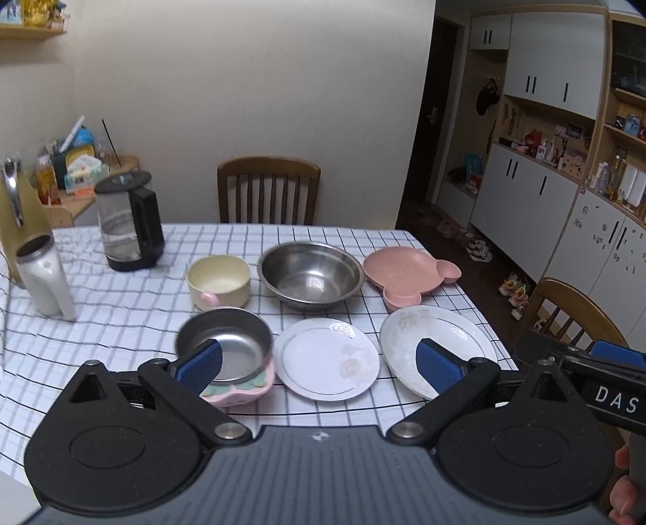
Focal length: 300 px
Q1. How far does the camera sit from the small white plate at (327, 357) in millimeters?
A1. Looks like 431 mm.

Q2. Does the cream bowl at (219, 280) sit beyond the 1000 mm mark from the camera? Return a boolean.
A2. False

Q3. The large steel bowl at (311, 275) is how far from the camera in millimeters?
A3. Depth: 599 mm.

Q4. Which is farther from the spot the photo was taken from, the wooden chair at (268, 189) or the pink mouse-shaped divided plate at (408, 275)?
A4. The wooden chair sits farther back.

Q5. Guess how far the table at (120, 306) is from the lens. Report lengths in millimeters.
A5. It's 452 mm away.

Q6. How far does the wooden chair at (268, 189) sit from pixel (187, 341) in millimeters?
A6. Best guess: 1087 mm.

Q7. I want to know how far pixel (152, 230) is from the camera. Report lengths in millimeters.
A7. It's about 483 mm away.

Q8. how far between the table at (120, 306) and the pink mouse-shaped divided plate at (408, 275)
Report lengths in millimeters.
A8. Somewhere around 583 mm.

